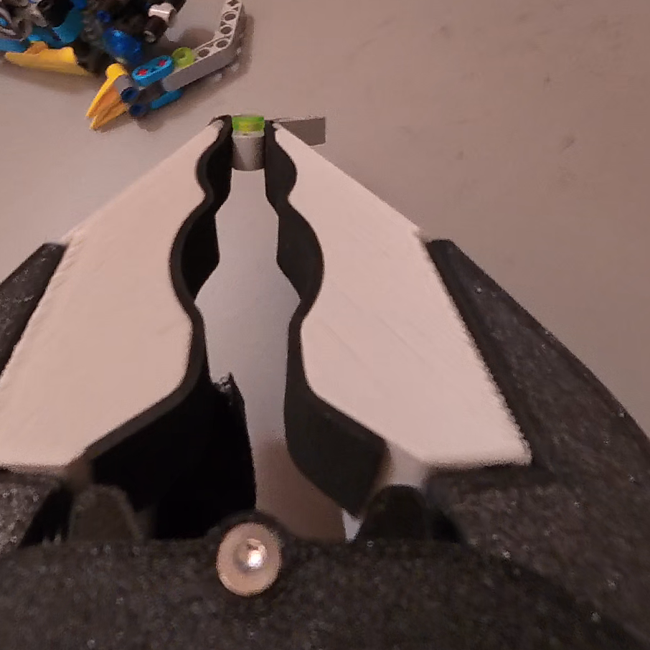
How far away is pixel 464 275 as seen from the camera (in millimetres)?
92

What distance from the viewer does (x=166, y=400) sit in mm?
72

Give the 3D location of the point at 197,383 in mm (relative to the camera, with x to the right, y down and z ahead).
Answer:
(-16, 6, 75)

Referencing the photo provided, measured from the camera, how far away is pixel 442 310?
0.09m

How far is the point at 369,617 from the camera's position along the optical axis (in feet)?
0.18

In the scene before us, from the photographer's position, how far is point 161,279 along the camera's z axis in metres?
0.09

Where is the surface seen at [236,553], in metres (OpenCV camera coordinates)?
(-0.009, 0.020, 0.059)

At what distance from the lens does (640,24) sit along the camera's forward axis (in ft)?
0.65

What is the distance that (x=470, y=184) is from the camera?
0.612ft

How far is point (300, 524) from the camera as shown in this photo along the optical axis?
0.544 ft

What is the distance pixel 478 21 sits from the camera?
0.20m
